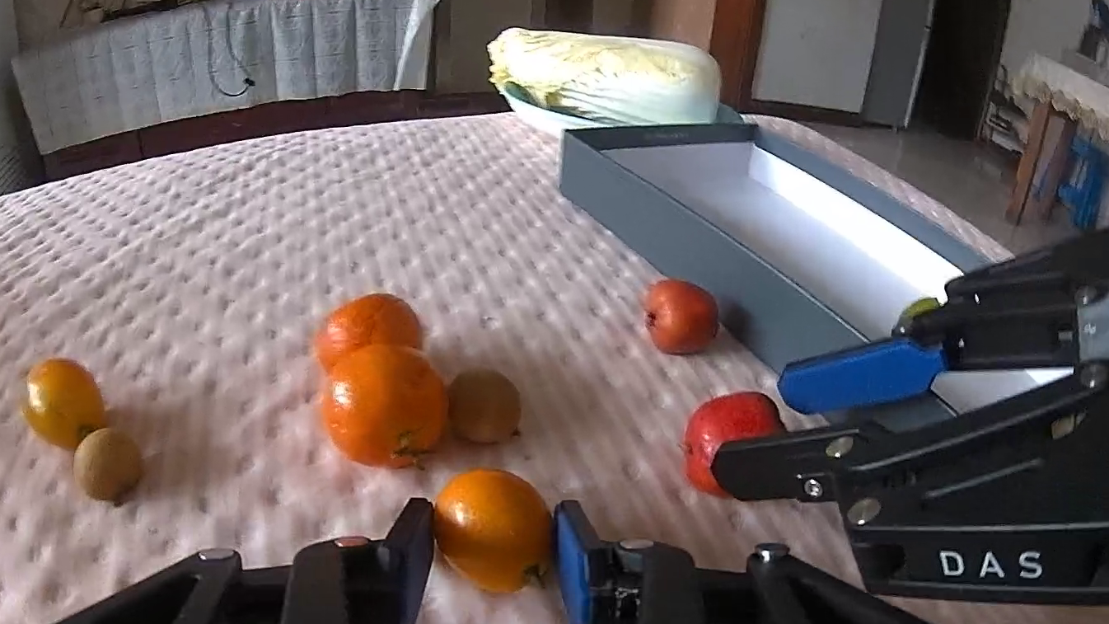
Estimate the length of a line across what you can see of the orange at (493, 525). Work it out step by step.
Actual size ≈ 3.1 cm
Opposite edges: (493, 470), (493, 591)
Size in pixels = 591 - 470 = 121 px
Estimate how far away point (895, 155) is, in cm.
239.9
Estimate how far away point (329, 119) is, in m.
1.604
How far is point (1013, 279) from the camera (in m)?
0.128
